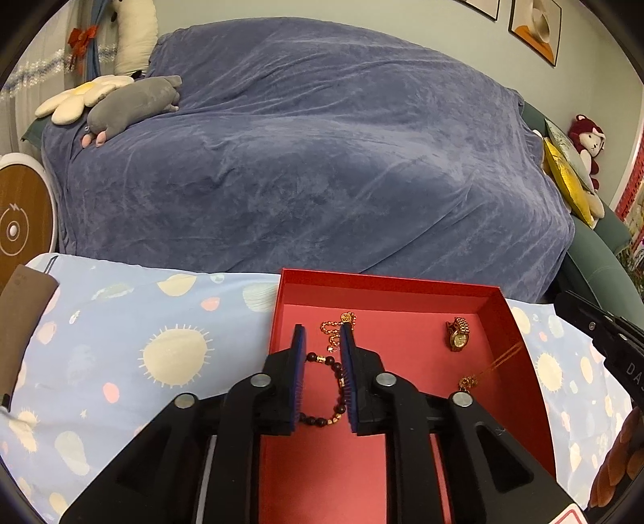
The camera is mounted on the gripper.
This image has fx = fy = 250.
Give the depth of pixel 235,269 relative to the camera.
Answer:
~71.8 cm
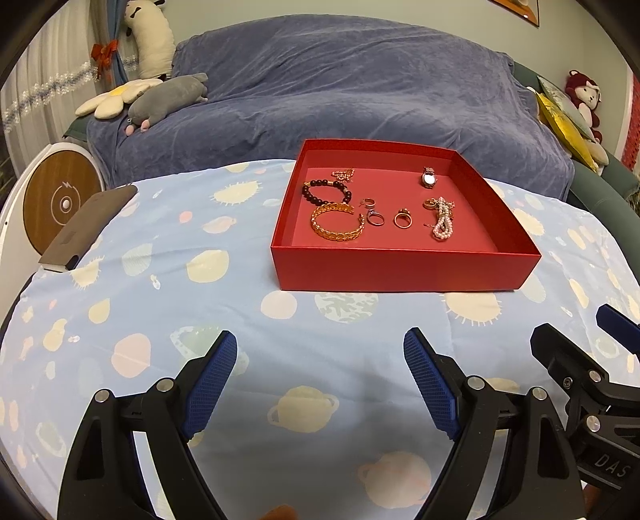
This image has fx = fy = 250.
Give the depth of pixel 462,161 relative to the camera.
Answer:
~30.3 cm
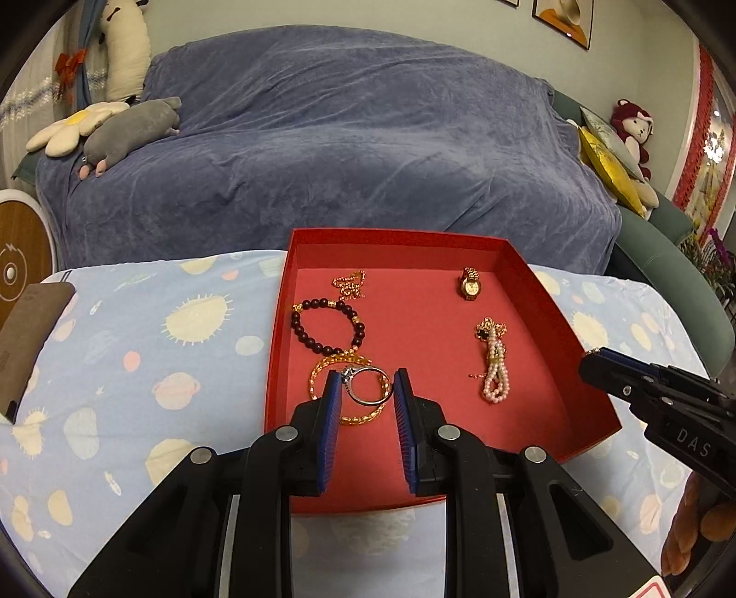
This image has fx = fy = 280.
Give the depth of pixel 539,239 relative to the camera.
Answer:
~77.7 cm
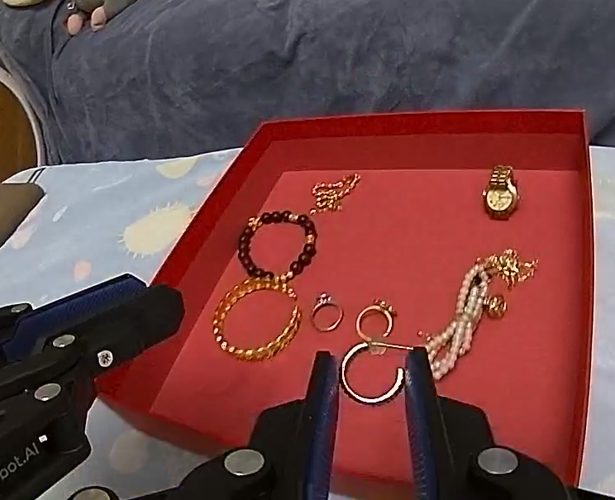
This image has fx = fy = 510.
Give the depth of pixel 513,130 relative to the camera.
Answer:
~30.7 cm
